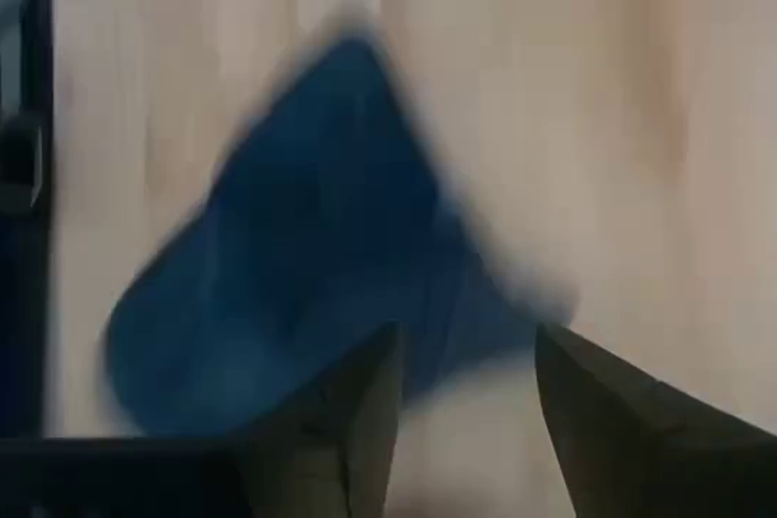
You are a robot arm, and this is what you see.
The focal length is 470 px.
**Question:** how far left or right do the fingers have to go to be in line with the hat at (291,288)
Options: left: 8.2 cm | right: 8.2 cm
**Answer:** left: 8.2 cm

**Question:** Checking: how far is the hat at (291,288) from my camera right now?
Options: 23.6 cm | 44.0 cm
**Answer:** 23.6 cm

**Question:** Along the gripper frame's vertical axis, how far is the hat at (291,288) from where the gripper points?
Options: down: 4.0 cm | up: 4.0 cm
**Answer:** down: 4.0 cm

